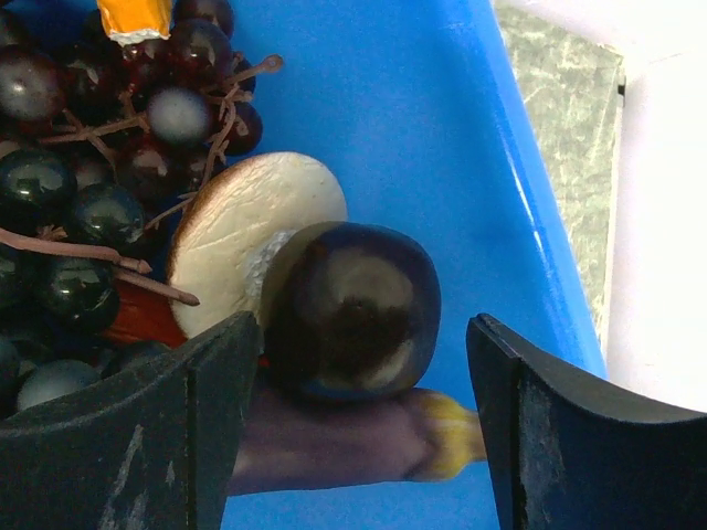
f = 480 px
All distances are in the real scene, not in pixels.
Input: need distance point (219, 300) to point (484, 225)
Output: Measured point to point, point (219, 300) and point (484, 225) are 89 mm apart.
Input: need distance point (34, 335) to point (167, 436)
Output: Measured point to point, point (34, 335) and point (167, 436) are 64 mm apart.
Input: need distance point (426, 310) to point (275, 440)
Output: Measured point to point, point (426, 310) and point (275, 440) are 65 mm apart.
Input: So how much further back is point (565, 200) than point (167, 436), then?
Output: How much farther point (565, 200) is than point (167, 436) from the camera: 253 mm.
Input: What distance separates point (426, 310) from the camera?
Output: Looking through the camera, point (426, 310) is about 151 mm away.
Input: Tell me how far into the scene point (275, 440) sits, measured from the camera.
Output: Seen from the camera, point (275, 440) lies at a depth of 158 mm.
